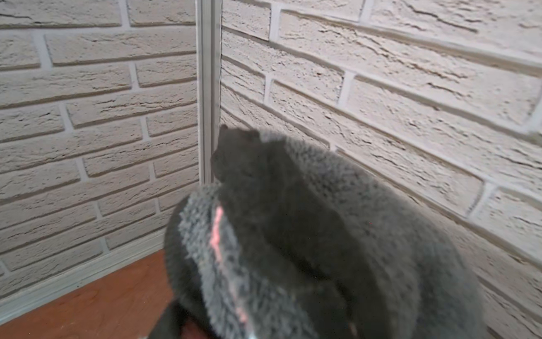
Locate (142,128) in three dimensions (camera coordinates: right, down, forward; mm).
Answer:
(-243, -71, 524)

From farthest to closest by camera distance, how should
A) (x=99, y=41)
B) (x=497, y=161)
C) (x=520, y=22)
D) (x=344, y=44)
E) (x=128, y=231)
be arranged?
(x=128, y=231) > (x=99, y=41) > (x=344, y=44) > (x=497, y=161) > (x=520, y=22)

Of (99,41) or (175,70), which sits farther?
(175,70)

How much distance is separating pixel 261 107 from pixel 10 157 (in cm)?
38.7

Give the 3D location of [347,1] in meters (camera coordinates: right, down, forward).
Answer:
(0.088, -0.180, 0.332)

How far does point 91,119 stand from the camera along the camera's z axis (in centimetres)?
45.7

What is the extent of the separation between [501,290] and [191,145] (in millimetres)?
551

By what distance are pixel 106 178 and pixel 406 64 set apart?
0.515m

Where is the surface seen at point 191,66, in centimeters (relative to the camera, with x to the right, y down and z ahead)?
(-15.2, -18.2, 53.8)

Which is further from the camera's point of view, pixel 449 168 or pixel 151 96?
pixel 151 96

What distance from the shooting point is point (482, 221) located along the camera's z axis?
10.91 inches

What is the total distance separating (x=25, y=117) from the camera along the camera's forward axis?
39.7 centimetres

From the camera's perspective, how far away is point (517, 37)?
9.06 inches

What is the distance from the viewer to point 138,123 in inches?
20.31

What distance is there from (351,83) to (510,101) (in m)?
0.158

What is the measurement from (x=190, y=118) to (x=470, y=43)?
0.475 meters

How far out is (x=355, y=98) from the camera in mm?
354

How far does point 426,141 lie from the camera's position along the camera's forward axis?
30.0 cm

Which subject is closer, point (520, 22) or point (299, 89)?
point (520, 22)

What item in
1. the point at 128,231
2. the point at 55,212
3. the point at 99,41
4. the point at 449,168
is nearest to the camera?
the point at 449,168

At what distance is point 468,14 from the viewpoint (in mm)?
250

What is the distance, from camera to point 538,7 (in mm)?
218

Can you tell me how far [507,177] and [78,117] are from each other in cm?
56.0
